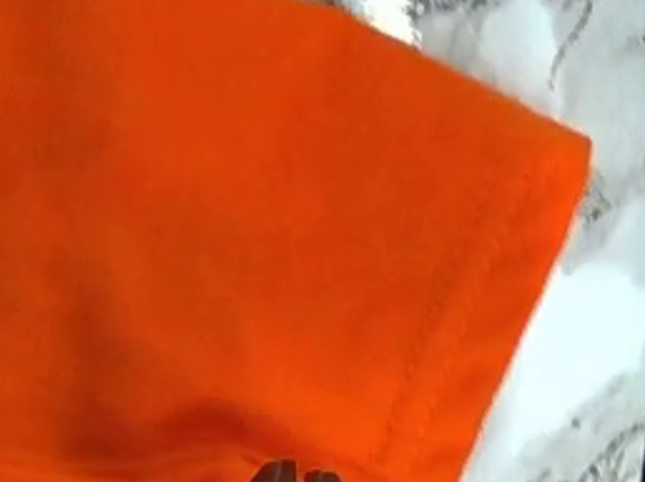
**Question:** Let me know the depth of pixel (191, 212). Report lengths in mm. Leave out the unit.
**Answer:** 173

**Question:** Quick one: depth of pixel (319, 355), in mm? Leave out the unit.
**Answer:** 184

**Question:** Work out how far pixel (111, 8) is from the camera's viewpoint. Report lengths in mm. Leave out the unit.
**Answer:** 162

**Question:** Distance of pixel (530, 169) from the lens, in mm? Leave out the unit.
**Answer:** 182

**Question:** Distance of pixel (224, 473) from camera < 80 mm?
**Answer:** nope

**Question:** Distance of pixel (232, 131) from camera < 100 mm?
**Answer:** nope

